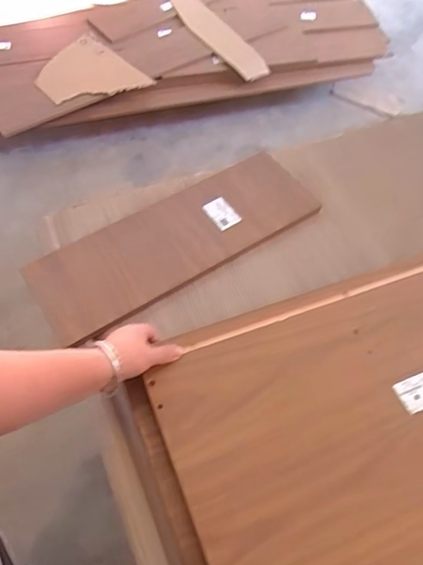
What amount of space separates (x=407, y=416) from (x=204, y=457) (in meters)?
0.258

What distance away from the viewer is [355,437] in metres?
0.639

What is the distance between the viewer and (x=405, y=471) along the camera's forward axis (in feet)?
2.040

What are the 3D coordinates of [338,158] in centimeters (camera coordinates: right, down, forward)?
(22.1, -22.3, 89.9)

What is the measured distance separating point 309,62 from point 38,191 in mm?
1168

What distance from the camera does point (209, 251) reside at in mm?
815

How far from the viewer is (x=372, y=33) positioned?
205.2 centimetres

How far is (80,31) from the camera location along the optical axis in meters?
1.913

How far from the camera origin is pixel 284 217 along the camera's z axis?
84.2cm

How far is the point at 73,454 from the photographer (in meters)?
1.367

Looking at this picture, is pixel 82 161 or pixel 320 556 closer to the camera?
pixel 320 556

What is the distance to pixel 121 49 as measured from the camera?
6.374 ft

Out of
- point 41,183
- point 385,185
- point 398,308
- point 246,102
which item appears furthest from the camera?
point 246,102

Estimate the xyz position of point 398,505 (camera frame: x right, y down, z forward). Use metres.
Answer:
(0.206, 0.246, 0.605)

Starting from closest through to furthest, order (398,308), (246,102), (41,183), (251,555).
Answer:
(251,555)
(398,308)
(41,183)
(246,102)

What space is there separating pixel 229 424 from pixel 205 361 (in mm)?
85

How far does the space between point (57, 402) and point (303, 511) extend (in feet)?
0.987

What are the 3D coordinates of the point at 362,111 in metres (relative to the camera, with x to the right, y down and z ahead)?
(0.619, -0.719, 2.108)

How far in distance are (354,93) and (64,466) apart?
6.012ft

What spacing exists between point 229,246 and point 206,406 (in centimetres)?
27.8

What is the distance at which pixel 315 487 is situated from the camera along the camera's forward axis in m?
0.606

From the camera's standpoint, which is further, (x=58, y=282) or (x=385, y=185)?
(x=385, y=185)

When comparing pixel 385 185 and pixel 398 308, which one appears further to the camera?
pixel 385 185
